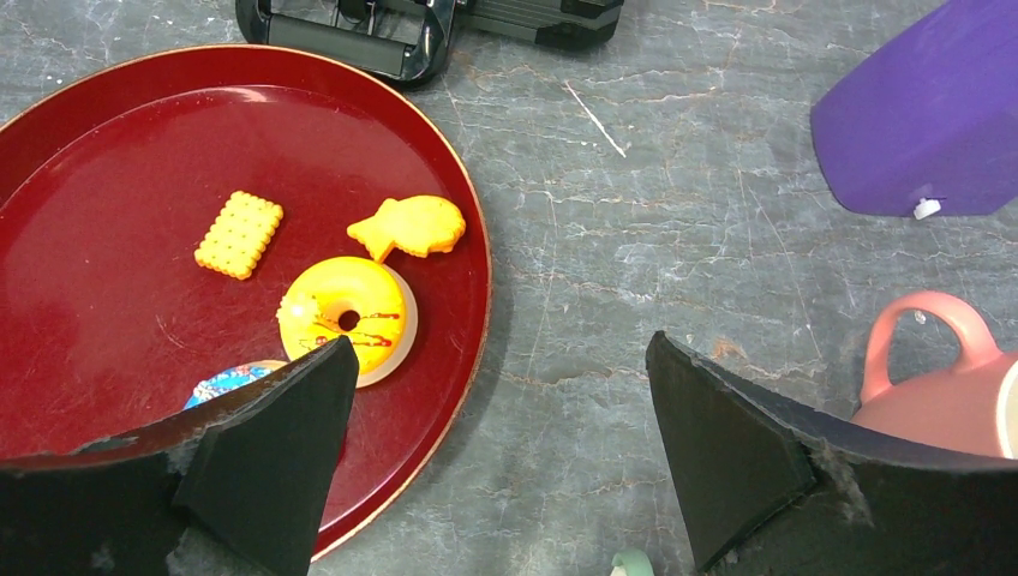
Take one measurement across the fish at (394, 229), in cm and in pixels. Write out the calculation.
True size ≈ 6.3 cm
Endpoints: (350, 235), (464, 220)
Size in pixels = √((464 − 350)² + (235 − 220)²) = 115 px
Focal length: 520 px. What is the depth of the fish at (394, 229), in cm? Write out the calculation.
Distance from the camera = focal length × true size / size in pixels = 520 × 6.3 / 115 = 28.5 cm
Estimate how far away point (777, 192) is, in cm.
33.0
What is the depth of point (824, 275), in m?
0.31
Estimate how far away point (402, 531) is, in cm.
25.6
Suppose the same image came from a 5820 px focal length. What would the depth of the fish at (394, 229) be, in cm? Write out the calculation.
Distance from the camera = focal length × true size / size in pixels = 5820 × 6.3 / 115 = 318.8 cm
